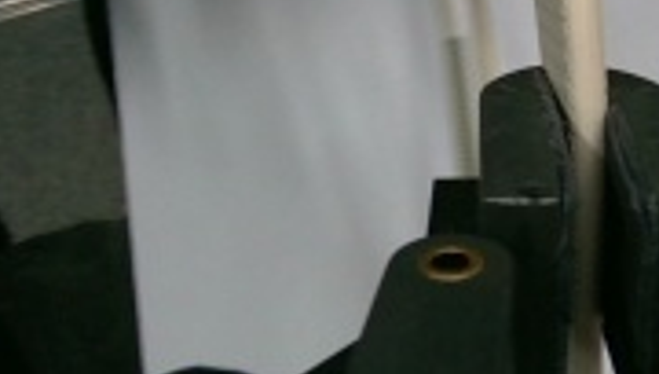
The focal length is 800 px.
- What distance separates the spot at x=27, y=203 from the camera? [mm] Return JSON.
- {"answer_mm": 1201}
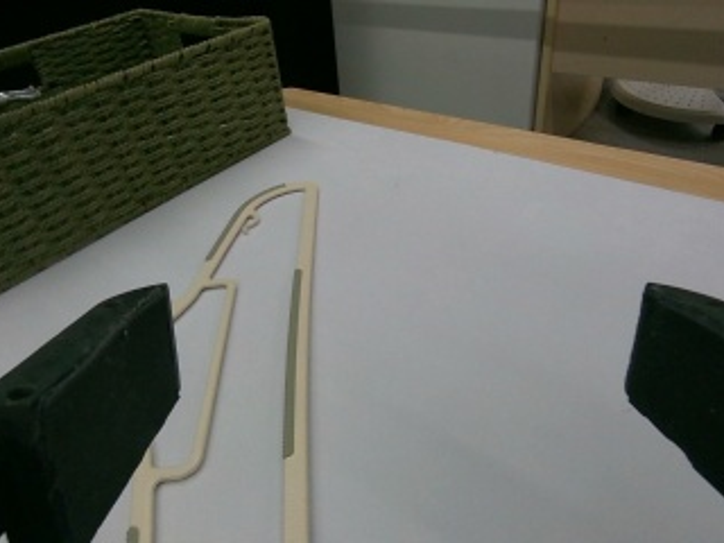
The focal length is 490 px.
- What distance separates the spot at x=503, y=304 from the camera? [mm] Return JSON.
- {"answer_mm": 311}
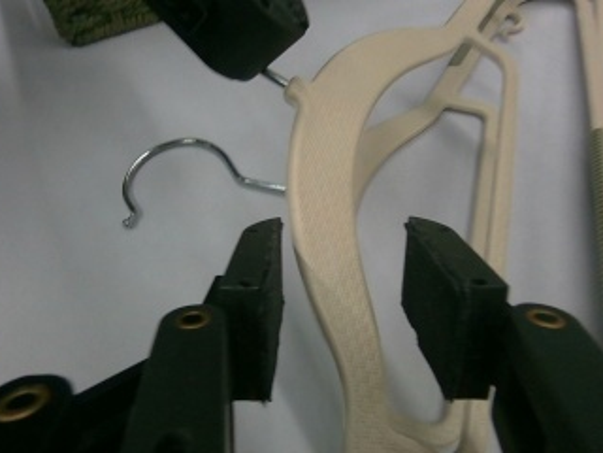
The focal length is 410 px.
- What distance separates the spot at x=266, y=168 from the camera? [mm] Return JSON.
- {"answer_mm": 180}
